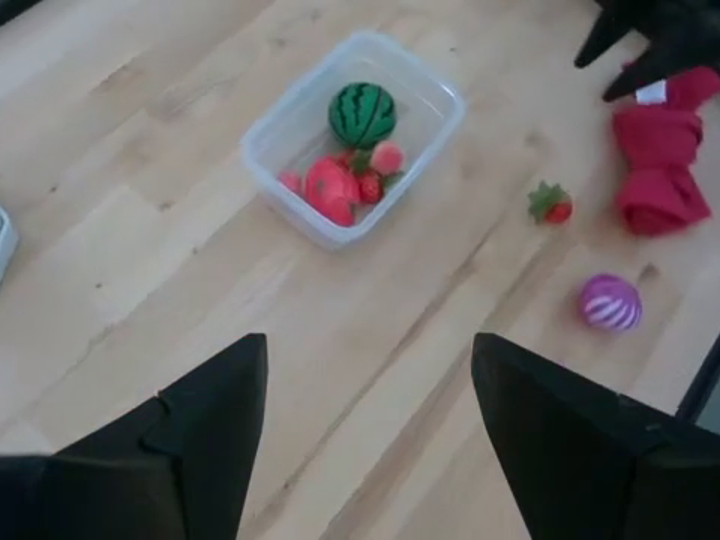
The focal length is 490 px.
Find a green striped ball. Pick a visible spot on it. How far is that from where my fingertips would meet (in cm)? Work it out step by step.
Where the fingertips would meet: at (375, 359), depth ≈ 11.0 cm
Green striped ball: at (360, 114), depth ≈ 41.9 cm
Ahead = object depth - fingertip depth = 41.9 - 11.0 = 30.9 cm
Right of the fingertips ≈ 1.6 cm
Down from the fingertips ≈ -15.7 cm
Total distance = sqrt(ahead^2 + right^2 + down^2) = sqrt(30.9^2 + 1.6^2 + (-15.7)^2) = 34.7 cm
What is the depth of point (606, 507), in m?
0.06
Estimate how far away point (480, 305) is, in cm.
44.4
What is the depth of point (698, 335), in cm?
46.2
